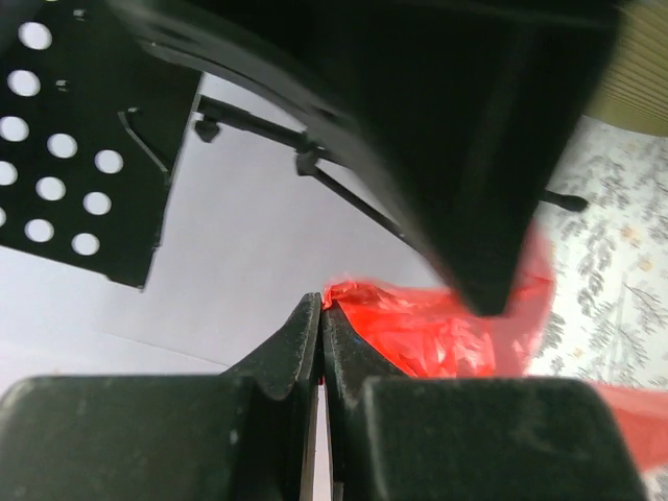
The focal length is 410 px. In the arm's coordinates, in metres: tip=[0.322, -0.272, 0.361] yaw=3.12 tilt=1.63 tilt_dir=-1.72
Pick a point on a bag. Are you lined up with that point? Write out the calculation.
Bag: at (423, 329)
Spot straight below the gripper: (384, 322)
Offset right in the image ~ -0.002 m
Offset up in the image ~ 0.005 m
Image right, in the arm's axes = (cos(yaw), sin(yaw)) = (cos(3.12), sin(3.12)) = (-1.000, 0.022)
Image up, in the arm's axes = (-sin(yaw), cos(yaw)) = (-0.022, -1.000)
Move = offset right * image right + offset up * image up = -0.002 * (-1.000, 0.022) + 0.005 * (-0.022, -1.000) = (0.002, -0.005) m
Target = tip + move = (0.322, -0.272) + (0.002, -0.005) = (0.324, -0.277) m
Length of the move = sqrt(0.002**2 + (-0.005)**2) = 0.005 m
Lined up (within 0.02 m)? 0.005 < 0.02, so yes
